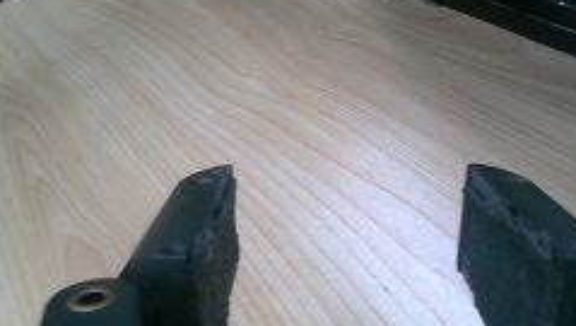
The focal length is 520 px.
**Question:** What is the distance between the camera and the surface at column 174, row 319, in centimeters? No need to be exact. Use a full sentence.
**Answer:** The range from the camera to the surface at column 174, row 319 is 7 cm.

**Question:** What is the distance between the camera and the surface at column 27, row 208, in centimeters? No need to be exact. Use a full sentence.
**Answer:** The range from the camera to the surface at column 27, row 208 is 30 cm.

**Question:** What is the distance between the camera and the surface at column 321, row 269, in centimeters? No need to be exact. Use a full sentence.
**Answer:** The range from the camera to the surface at column 321, row 269 is 21 cm.

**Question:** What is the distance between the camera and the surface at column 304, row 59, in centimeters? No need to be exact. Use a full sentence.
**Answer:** The range from the camera to the surface at column 304, row 59 is 29 cm.

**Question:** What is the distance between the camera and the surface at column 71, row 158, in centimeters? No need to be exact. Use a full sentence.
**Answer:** The range from the camera to the surface at column 71, row 158 is 31 cm.

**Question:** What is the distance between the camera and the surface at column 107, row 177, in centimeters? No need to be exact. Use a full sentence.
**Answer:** The range from the camera to the surface at column 107, row 177 is 29 cm.

